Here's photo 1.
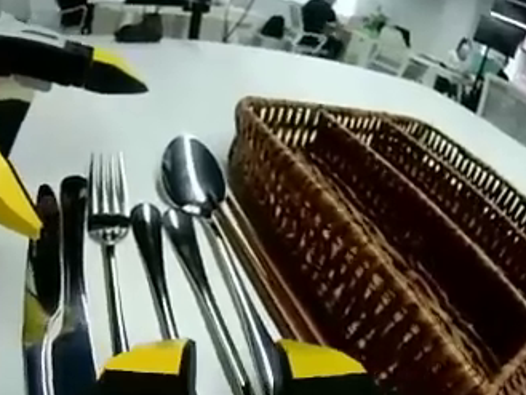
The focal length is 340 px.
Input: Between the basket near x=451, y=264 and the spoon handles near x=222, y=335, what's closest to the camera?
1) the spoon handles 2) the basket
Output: 1
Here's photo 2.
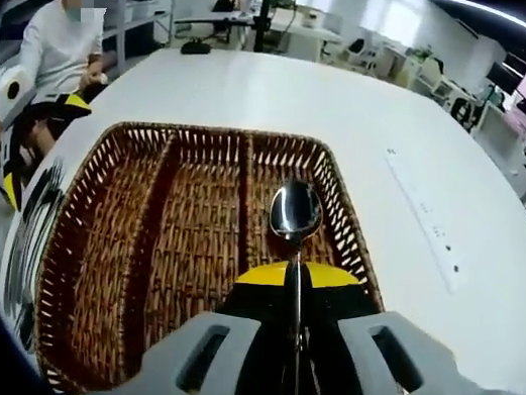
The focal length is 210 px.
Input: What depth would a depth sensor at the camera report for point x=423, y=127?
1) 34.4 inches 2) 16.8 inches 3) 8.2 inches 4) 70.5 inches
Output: 2
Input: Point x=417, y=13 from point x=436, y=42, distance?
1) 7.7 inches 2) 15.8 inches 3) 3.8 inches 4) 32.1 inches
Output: 4
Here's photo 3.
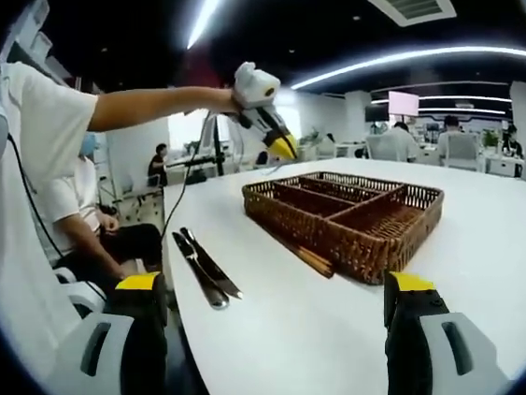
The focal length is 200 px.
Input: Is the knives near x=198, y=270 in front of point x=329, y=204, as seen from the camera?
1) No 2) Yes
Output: 2
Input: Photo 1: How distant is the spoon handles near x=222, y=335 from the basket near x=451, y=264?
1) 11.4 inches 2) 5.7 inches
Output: 2
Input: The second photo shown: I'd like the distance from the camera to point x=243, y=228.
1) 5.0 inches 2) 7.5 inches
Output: 2
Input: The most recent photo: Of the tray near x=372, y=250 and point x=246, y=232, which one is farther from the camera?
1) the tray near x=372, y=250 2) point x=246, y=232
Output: 2
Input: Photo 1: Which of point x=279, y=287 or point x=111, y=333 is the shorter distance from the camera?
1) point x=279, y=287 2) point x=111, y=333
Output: 2
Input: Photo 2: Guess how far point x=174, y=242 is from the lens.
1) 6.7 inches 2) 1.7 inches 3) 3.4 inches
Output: 1
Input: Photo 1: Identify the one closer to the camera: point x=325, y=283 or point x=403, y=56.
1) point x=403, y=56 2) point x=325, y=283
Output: 2
